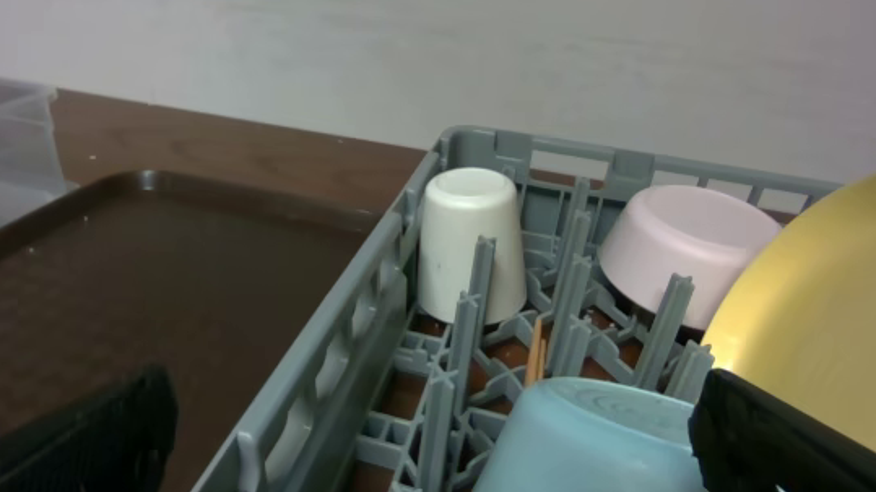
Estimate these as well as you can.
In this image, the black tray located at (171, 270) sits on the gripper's left.
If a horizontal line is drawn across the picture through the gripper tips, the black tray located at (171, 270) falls above it.
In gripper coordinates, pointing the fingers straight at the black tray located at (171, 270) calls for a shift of 7.7 inches to the left and 5.0 inches down.
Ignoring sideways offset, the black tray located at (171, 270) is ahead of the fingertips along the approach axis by 10.7 inches.
